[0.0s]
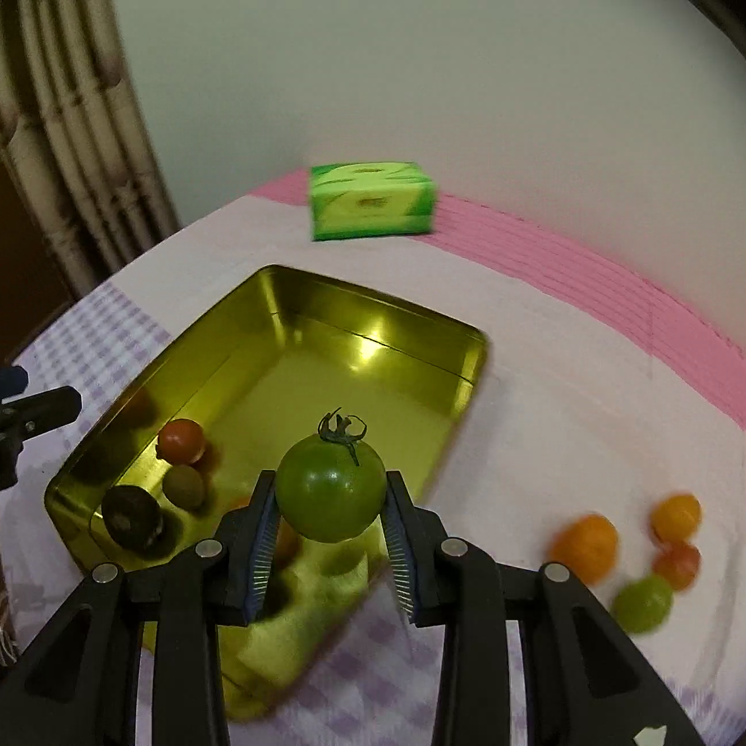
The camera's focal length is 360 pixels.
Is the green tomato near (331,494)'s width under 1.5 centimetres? no
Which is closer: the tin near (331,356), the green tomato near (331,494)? the green tomato
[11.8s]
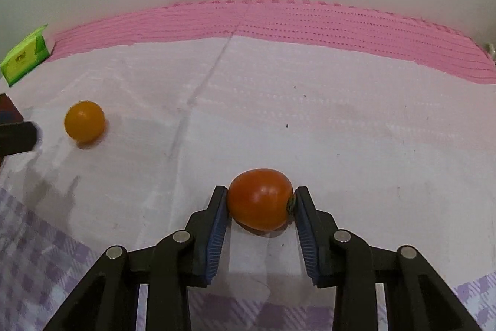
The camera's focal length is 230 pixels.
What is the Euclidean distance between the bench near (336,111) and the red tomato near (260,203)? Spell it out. ten centimetres
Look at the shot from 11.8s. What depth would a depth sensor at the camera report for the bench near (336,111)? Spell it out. seventeen centimetres
